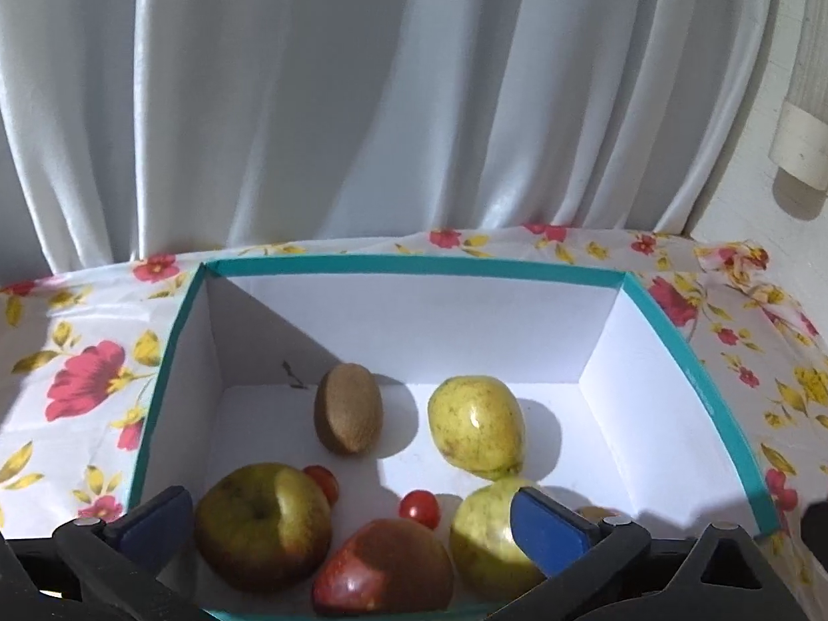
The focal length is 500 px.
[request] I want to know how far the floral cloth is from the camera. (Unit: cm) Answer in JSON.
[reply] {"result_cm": 33.8}
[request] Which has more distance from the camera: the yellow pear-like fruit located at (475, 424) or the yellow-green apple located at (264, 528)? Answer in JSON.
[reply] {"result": "yellow pear-like fruit"}
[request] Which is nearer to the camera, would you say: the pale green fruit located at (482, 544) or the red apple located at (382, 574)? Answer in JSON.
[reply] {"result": "red apple"}
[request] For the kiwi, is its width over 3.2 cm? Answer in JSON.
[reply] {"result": true}
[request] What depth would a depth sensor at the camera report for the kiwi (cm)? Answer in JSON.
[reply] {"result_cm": 30.2}
